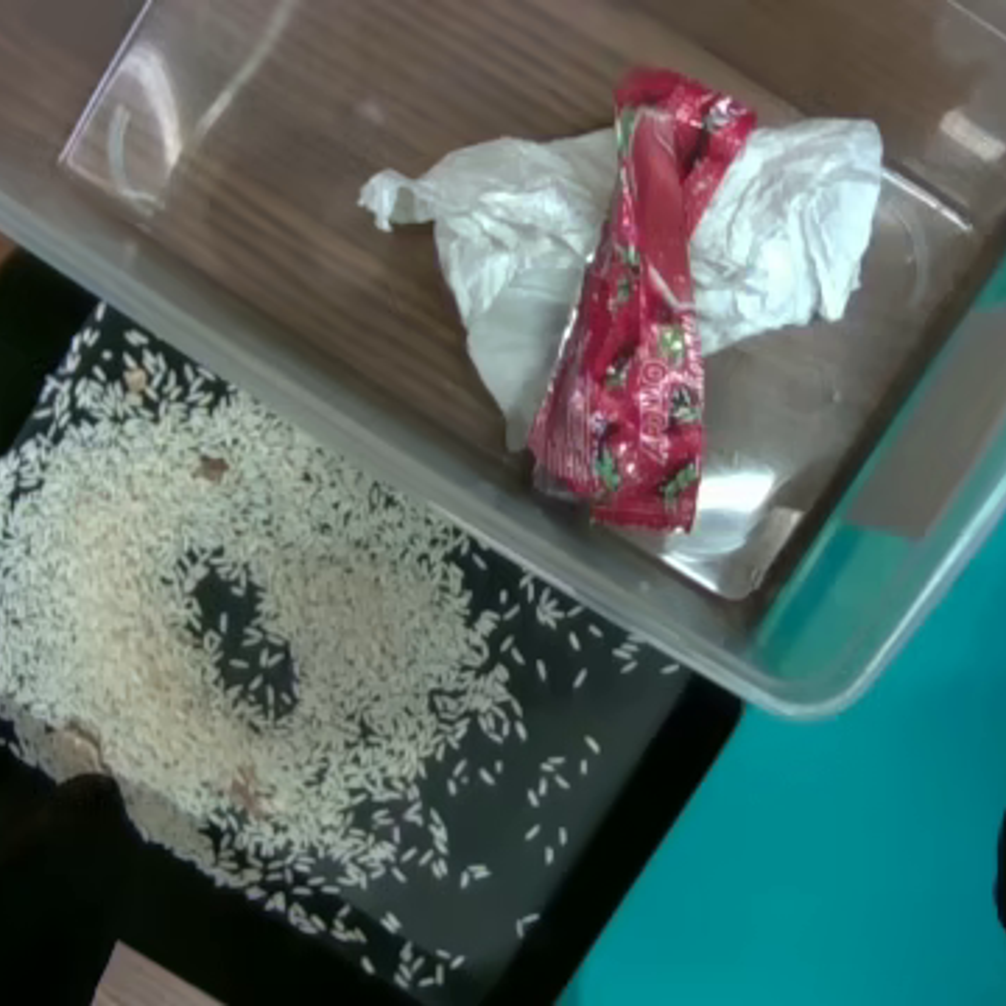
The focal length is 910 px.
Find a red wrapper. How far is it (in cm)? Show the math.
Location: (618, 420)
Edges: (605, 520), (672, 72)
Size in pixels = √((672 − 605)² + (520 − 72)²) = 453 px
Real size ≈ 13.2 cm
Depth = focal length × real size / size in pixels = 910 × 13.2 / 453 = 26.5 cm
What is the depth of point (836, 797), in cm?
32.3
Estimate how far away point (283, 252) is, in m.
0.316
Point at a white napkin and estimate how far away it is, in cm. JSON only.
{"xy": [515, 197], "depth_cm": 26.0}
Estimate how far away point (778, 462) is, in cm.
31.8
